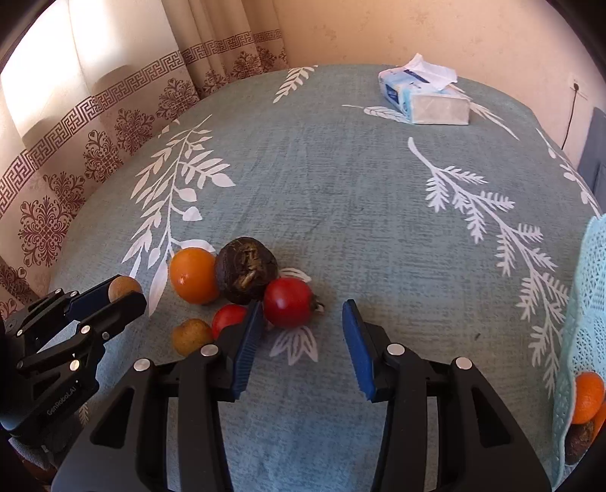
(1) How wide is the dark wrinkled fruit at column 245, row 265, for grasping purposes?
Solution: Probably around 1.4 inches.
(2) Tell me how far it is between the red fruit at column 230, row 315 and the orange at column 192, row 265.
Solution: It's about 1.6 inches.
